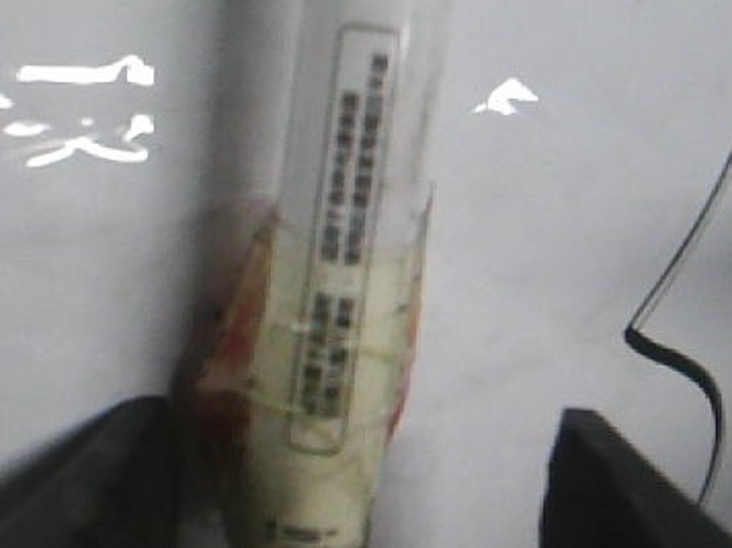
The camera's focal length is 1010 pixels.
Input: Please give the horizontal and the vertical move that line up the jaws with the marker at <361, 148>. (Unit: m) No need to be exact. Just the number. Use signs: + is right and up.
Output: (+0.00, +0.04)
